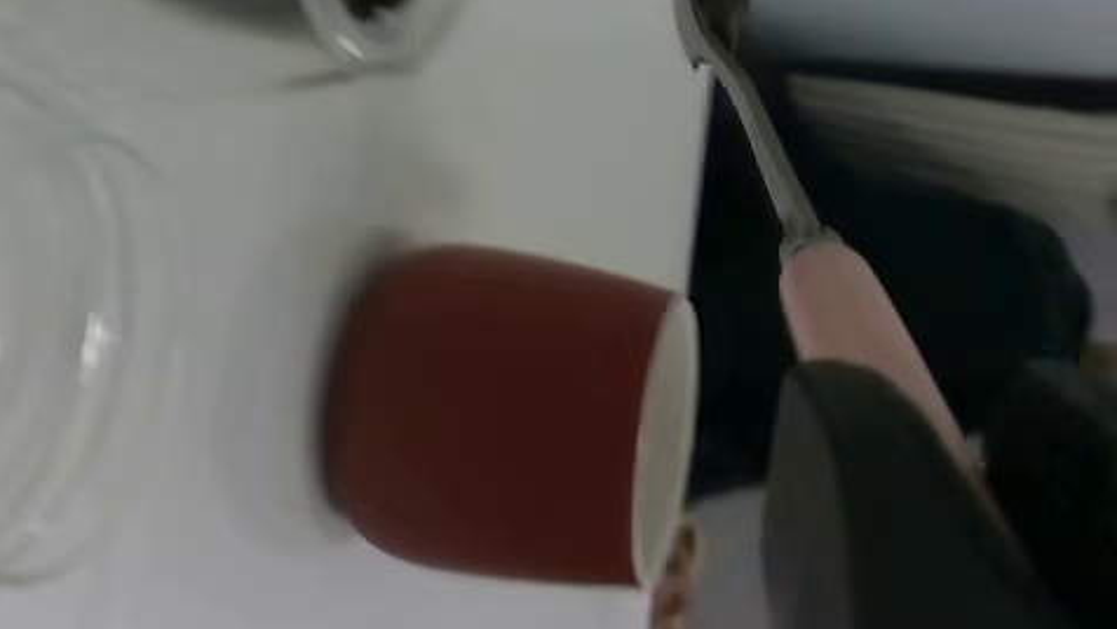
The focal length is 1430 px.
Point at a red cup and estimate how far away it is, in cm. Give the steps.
Location: (510, 407)
Endpoints: (486, 573), (533, 259)
Span in the image = √((533 - 486)² + (573 - 259)²) = 317 px
Real span ≈ 8.5 cm
Distance from the camera = focal length × real span / span in the image = 1430 × 8.5 / 317 = 38.3 cm
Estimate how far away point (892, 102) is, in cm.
115.7
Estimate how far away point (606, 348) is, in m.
0.369
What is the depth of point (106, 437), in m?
0.297
